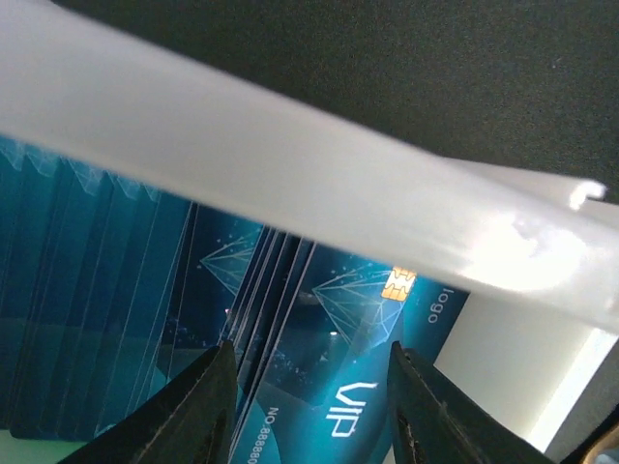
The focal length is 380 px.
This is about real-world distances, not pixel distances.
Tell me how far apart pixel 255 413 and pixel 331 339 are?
0.102 ft

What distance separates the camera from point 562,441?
14.4cm

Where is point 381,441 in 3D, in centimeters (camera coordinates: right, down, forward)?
(2.3, 6.6, 12.0)

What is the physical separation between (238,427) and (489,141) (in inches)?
4.36

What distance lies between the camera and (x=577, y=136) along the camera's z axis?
0.364 ft

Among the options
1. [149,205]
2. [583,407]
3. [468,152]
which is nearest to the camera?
[149,205]

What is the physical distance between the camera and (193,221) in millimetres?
92

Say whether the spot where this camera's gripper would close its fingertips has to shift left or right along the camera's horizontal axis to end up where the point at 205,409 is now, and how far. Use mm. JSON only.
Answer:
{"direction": "left", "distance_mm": 21}

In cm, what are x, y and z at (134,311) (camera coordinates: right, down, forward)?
(-4.5, 2.0, 9.6)

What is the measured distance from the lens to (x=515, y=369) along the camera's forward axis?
0.100 meters

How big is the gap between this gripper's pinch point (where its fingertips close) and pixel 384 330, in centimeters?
2.5

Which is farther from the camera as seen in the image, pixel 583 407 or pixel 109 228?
pixel 583 407

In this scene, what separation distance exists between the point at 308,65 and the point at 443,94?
0.038 metres

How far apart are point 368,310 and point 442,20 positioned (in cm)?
8.0

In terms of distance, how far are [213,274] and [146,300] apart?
0.018m

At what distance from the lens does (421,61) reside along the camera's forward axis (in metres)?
0.102

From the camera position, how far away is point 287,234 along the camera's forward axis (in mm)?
96

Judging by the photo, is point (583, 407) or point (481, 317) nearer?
point (481, 317)

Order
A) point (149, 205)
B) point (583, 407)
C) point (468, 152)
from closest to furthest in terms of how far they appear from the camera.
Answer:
1. point (149, 205)
2. point (468, 152)
3. point (583, 407)

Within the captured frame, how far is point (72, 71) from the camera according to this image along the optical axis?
66mm

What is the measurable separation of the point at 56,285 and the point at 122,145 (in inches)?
1.79

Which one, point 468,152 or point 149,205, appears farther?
point 468,152

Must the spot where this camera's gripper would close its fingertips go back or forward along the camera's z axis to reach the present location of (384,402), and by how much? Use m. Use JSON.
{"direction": "forward", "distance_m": 0.020}

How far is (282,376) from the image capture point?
0.107 meters

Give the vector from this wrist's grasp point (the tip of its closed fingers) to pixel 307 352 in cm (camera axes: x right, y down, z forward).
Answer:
(-0.2, 0.0, 1.0)

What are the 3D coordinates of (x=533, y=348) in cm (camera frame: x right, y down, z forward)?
(5.8, 2.9, 9.8)

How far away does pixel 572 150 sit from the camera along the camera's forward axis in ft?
0.368
